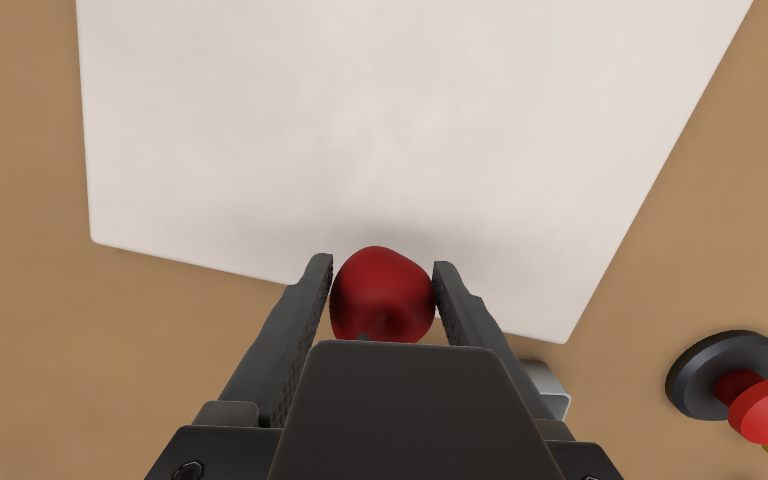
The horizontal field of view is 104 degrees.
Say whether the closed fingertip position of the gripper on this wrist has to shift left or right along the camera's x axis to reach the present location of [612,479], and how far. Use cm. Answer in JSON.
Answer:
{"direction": "right", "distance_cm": 4.0}

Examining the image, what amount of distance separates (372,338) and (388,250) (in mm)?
43

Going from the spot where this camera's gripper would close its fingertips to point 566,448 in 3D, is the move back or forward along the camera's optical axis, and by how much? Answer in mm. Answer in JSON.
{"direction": "back", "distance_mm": 111}

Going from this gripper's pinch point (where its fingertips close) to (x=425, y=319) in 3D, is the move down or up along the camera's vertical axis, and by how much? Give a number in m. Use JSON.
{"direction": "down", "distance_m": 0.020}

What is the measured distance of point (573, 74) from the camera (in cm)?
23.1

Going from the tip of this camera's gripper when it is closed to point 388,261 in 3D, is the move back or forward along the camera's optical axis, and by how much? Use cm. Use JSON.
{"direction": "back", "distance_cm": 2.7}

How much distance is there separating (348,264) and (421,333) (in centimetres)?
4.8

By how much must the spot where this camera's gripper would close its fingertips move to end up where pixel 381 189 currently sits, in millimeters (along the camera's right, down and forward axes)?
(-2, -61, 90)

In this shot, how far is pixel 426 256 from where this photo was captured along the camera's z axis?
27.9 centimetres

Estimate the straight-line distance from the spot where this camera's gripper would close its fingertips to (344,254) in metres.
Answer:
0.115

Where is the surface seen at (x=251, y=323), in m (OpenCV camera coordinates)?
(-0.142, 0.089, 0.320)

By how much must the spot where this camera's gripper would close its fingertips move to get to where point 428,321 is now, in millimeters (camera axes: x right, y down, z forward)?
(22, 21, -27)

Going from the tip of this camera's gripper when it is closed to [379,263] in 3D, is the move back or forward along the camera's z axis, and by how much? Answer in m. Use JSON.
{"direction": "back", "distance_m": 0.030}

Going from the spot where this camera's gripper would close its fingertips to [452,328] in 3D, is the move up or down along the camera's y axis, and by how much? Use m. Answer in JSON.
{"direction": "down", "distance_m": 0.018}

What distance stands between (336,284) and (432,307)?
4.7cm

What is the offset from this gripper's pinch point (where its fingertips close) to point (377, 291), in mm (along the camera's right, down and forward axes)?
(-2, 5, -37)

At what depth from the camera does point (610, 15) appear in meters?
0.219

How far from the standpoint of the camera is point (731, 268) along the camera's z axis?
0.307 meters

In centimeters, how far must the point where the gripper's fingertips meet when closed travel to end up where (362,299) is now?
3.9

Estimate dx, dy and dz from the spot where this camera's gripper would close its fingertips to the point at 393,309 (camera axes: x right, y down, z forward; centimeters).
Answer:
(0.5, 1.4, -3.1)
